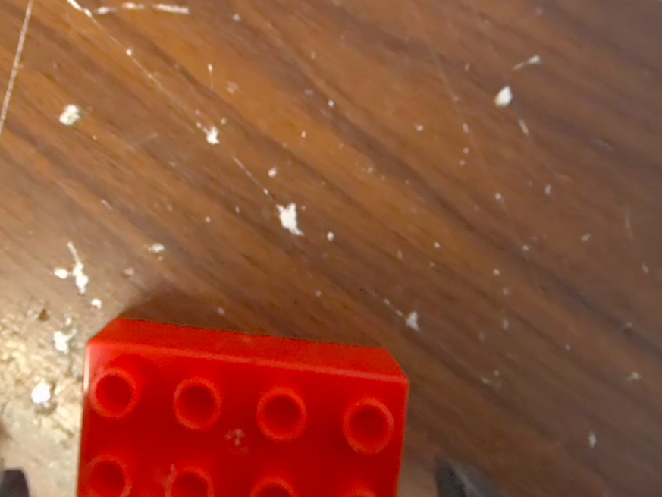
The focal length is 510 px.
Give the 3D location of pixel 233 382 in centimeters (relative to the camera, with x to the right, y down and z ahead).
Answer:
(-2.0, 2.4, 10.1)

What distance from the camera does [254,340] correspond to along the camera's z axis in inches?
4.45

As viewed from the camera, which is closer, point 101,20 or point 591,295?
point 101,20

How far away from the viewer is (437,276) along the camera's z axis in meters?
0.123

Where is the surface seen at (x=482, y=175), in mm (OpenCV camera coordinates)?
(32, -15, 122)

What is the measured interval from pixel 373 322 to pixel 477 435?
0.107ft

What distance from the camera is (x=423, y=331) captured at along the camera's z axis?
4.86 inches

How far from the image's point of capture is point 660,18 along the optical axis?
0.407 feet

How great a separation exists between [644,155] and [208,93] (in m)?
0.094

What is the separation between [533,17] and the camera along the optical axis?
0.395ft

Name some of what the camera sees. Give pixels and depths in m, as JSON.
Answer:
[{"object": "red eight-stud brick", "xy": [241, 434], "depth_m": 0.101}, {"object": "desk", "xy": [252, 26], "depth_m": 0.112}]

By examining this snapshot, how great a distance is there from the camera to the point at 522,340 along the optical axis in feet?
0.415

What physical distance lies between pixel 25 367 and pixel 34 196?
1.52 inches

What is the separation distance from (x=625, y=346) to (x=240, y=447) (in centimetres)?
8.6

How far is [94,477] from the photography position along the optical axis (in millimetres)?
95

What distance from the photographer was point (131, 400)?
0.312 ft
